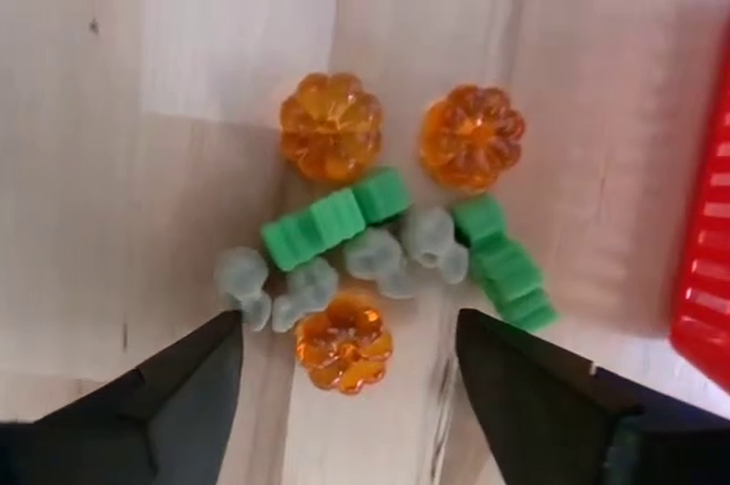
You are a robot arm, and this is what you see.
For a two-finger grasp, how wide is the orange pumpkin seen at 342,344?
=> About 22 mm.
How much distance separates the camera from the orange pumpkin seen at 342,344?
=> About 110 mm.
